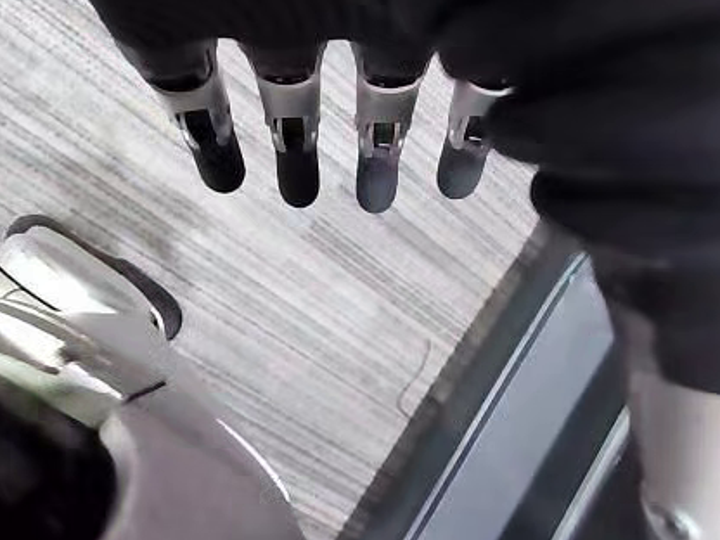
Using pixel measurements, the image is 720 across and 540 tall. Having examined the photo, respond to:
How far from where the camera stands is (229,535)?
0.414 feet

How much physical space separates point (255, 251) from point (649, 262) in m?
0.57

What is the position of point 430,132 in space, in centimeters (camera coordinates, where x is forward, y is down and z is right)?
(67.0, -16.7, 8.7)

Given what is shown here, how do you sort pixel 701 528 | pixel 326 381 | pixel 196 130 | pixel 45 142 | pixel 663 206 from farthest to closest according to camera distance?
pixel 326 381, pixel 45 142, pixel 196 130, pixel 701 528, pixel 663 206

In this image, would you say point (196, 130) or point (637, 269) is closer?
point (637, 269)

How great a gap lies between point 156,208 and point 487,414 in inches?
16.68

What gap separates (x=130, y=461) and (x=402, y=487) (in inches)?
21.70

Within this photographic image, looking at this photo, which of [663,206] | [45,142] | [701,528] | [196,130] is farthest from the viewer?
[45,142]

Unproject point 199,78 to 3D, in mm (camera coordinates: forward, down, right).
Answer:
(126, -43, -37)

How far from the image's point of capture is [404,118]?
15.3 cm

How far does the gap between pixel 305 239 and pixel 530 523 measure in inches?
16.60

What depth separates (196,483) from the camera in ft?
0.45

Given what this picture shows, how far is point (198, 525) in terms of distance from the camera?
0.401 ft

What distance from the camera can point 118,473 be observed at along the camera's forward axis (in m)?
0.12

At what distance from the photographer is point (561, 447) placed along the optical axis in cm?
59.0

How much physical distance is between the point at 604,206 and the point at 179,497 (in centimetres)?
11.6

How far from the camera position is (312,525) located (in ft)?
2.08

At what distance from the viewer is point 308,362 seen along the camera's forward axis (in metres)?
0.63

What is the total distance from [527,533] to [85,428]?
0.58 m

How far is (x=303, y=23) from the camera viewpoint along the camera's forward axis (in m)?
0.09

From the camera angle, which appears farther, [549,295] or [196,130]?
[549,295]

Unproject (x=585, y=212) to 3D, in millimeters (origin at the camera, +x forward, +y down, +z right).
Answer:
(72, -8, 30)

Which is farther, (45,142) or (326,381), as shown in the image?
(326,381)
